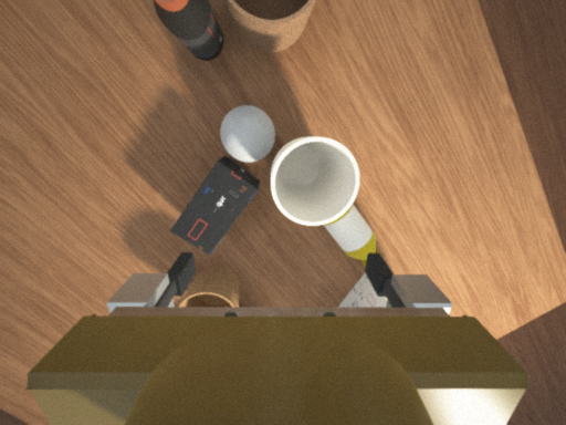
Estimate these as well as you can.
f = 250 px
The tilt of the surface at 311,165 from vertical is 90 degrees.
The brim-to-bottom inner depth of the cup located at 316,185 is 11.5 centimeters.
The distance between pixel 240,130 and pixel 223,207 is 9.6 centimeters.
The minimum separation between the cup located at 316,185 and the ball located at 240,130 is 1.0 centimeters.
